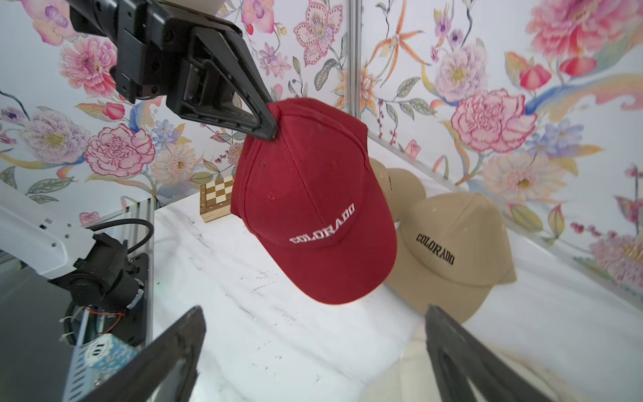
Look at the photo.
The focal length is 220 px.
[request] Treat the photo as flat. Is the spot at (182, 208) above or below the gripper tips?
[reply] Above
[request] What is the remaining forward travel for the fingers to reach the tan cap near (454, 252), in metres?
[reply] 0.241 metres
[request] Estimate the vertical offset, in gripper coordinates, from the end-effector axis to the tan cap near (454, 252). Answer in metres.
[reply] 0.168 metres down
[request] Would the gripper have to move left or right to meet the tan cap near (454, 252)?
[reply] Right
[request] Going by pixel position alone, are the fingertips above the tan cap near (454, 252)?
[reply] No
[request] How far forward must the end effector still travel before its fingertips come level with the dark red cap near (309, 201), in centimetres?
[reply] 10.3 centimetres
